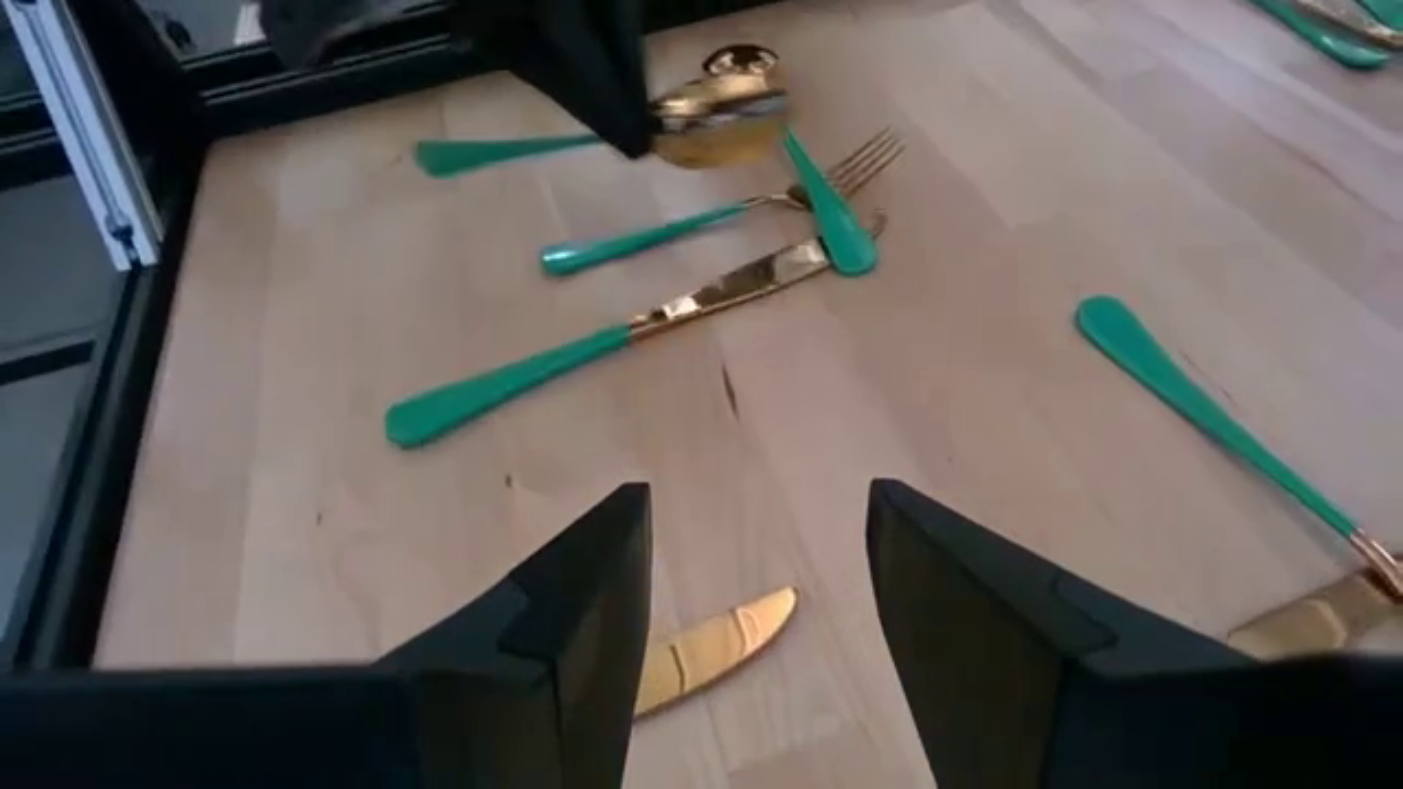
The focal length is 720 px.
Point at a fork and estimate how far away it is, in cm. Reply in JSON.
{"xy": [573, 255], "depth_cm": 32.2}
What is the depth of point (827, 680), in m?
0.21
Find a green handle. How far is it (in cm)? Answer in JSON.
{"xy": [421, 417], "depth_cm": 27.3}
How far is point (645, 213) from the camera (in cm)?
34.0
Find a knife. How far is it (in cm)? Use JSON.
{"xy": [713, 647], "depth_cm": 21.2}
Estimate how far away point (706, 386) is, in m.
0.28
